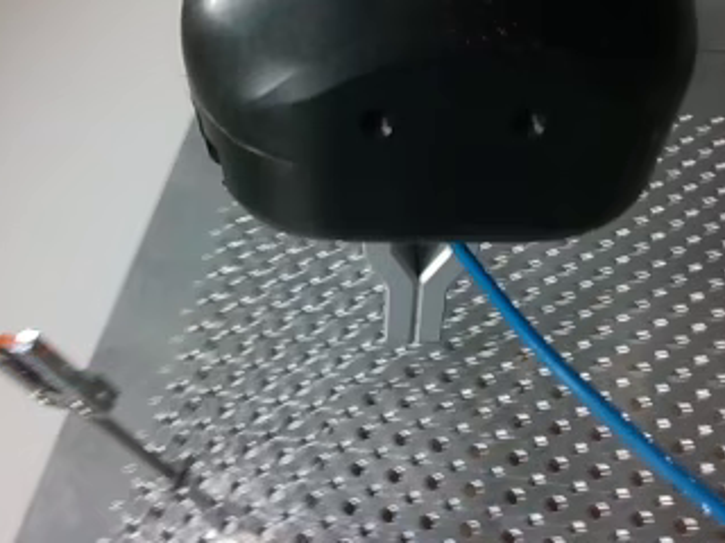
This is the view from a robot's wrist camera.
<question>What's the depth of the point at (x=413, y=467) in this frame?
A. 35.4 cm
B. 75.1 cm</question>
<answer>A. 35.4 cm</answer>
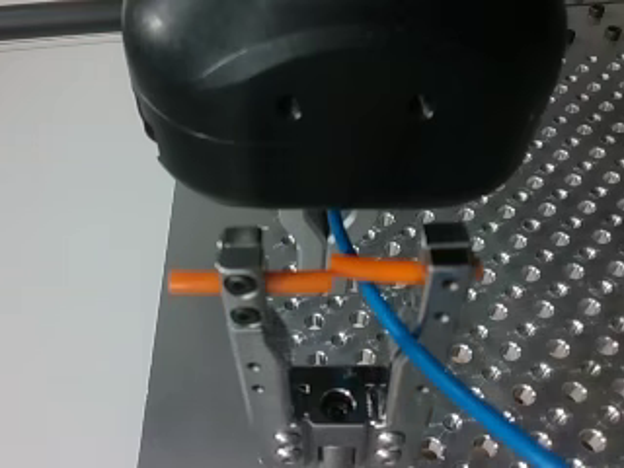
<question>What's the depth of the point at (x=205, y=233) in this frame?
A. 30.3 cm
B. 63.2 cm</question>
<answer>A. 30.3 cm</answer>
